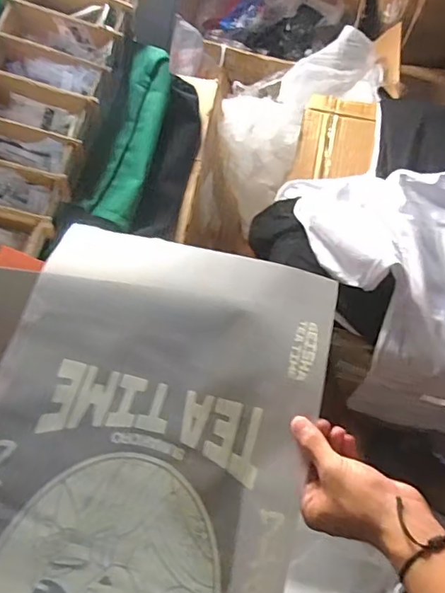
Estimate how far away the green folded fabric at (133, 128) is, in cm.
83.1
